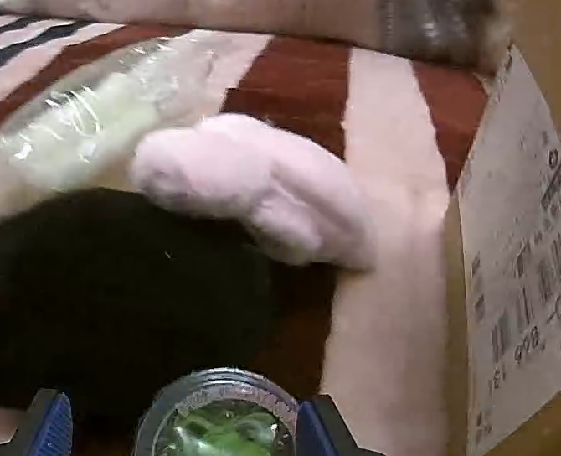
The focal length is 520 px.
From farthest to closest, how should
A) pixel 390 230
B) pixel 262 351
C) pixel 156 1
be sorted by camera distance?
pixel 156 1 > pixel 390 230 > pixel 262 351

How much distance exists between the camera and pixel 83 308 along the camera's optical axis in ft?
0.425

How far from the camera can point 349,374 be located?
0.168m

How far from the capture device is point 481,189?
0.610ft

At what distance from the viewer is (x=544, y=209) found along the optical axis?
12.8 cm

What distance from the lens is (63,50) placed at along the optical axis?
386mm

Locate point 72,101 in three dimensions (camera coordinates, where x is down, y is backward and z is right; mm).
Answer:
(-52, -190, -81)

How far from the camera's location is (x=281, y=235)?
0.163m

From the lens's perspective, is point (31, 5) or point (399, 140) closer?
point (399, 140)

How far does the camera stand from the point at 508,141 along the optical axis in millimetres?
163

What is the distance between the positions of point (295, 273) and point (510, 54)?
0.118 m

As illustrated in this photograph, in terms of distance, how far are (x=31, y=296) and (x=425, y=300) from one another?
0.482 ft

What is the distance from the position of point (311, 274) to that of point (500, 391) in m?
0.091

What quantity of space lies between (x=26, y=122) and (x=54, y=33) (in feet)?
1.098

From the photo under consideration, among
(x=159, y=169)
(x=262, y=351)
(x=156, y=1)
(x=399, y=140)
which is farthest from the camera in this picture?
(x=156, y=1)

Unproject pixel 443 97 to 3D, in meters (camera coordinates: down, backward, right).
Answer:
(-0.107, -0.401, 0.136)

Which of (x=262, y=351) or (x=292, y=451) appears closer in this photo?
(x=292, y=451)

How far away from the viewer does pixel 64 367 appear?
0.413 ft

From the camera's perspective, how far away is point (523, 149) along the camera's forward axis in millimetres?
149

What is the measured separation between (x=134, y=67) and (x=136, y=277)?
5.23 inches

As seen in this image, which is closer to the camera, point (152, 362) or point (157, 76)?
point (152, 362)

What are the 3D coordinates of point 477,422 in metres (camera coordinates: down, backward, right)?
(0.054, -0.135, 0.059)

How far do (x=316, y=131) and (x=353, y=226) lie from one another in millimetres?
132
